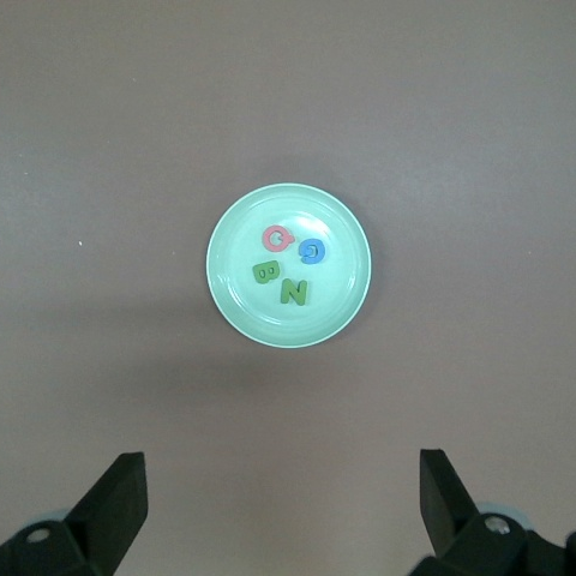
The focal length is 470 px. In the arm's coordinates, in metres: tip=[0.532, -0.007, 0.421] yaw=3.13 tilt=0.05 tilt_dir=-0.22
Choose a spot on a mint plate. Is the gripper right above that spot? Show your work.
Mint plate: pixel (232, 313)
Spot straight below the gripper: (317, 301)
Gap right in the image ≈ -0.104 m
Gap up in the image ≈ -0.012 m
Image right, in the arm's axes = (cos(yaw), sin(yaw)) = (cos(3.13), sin(3.13)) = (-1.000, 0.012)
Image up, in the arm's axes = (-sin(yaw), cos(yaw)) = (-0.012, -1.000)
Move = gap right · image right + gap up · image up = -0.104 · (-1.000, 0.012) + (-0.012) · (-0.012, -1.000) = (0.104, 0.011) m
Goal = tip + move = (0.532, -0.007) + (0.104, 0.011) = (0.636, 0.004) m
Length of the move = √(0.104² + 0.011²) = 0.105 m
Lined up (within 0.02 m)? 0.105 ≥ 0.02, so no
